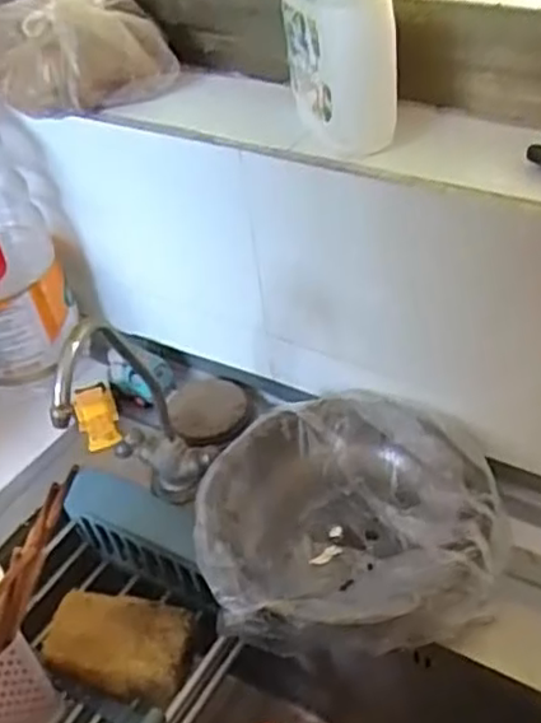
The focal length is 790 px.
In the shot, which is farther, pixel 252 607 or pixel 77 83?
pixel 77 83

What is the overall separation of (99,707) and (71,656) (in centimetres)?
5.0

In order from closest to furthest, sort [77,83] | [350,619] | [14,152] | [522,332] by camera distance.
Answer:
[350,619], [522,332], [77,83], [14,152]

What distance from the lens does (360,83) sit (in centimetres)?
48.3

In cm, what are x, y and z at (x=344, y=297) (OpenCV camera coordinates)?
(5.6, -4.8, 60.3)

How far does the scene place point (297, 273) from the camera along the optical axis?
61.0 centimetres

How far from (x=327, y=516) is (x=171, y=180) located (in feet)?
0.951

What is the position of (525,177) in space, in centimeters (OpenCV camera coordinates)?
(15.7, -11.3, 48.9)

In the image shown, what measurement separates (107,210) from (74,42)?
158 mm

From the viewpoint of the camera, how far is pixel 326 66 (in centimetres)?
49.6

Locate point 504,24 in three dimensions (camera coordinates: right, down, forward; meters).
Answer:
(0.144, -0.206, 0.495)

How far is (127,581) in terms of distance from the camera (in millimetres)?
681

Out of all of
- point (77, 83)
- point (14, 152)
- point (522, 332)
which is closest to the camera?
point (522, 332)

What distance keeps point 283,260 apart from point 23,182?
27.0cm

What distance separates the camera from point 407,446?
0.599 m

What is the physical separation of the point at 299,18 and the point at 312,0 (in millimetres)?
25

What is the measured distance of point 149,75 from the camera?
2.051 ft

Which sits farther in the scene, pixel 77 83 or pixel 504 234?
pixel 77 83

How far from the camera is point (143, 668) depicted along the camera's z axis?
1.878 ft

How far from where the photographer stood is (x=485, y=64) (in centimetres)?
53.0

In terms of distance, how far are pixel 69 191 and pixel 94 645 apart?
15.41 inches

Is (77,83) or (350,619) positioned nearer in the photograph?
(350,619)

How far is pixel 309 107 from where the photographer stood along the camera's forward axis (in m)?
0.543
